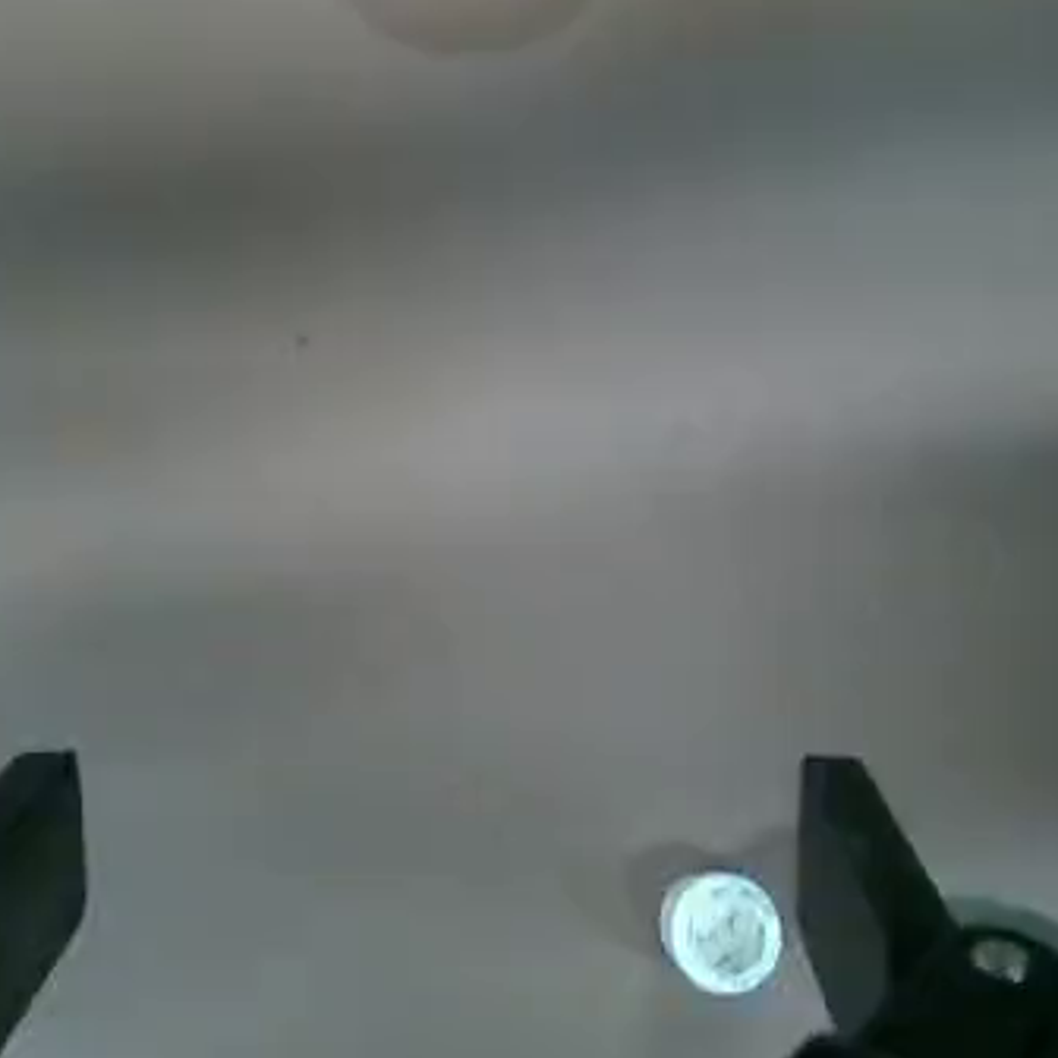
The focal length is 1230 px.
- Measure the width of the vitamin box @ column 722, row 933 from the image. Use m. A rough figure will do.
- It's about 0.04 m across.
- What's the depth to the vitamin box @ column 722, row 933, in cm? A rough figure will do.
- 37 cm, roughly.
